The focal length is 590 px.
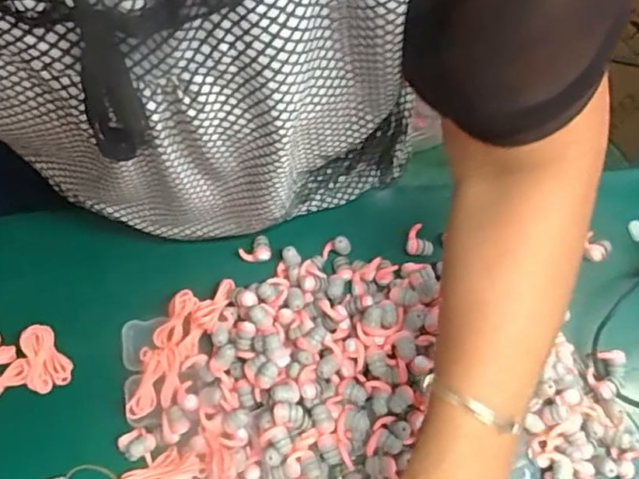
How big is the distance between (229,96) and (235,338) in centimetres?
19.3

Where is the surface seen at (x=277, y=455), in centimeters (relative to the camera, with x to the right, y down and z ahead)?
(-2.8, 14.2, 38.5)

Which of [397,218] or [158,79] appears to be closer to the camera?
[158,79]

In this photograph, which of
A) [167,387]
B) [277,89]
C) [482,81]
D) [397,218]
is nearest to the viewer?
[482,81]

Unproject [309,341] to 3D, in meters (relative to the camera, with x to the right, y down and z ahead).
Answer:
(-0.007, 0.069, 0.398)

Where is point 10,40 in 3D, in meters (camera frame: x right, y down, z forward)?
(-0.130, -0.084, 0.245)

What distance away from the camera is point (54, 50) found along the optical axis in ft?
0.829

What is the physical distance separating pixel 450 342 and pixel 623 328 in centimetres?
23.3

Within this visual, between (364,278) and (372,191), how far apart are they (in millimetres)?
85

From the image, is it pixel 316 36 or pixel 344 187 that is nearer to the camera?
pixel 316 36

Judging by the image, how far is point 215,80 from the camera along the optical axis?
0.884 feet

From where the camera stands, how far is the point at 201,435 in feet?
1.334

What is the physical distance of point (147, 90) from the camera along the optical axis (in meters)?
0.271

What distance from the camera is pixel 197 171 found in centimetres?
33.5

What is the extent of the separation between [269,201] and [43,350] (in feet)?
0.681

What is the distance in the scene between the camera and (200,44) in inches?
9.84

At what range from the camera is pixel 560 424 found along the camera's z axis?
1.341 feet

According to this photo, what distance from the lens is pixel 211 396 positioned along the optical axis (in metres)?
0.408

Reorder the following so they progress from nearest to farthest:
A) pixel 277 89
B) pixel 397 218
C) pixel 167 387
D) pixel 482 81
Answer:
pixel 482 81 < pixel 277 89 < pixel 167 387 < pixel 397 218

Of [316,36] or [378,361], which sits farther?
[378,361]

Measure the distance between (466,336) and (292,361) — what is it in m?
0.145

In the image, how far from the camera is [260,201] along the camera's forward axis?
1.198 feet

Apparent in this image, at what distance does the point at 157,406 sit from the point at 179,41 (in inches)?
10.56
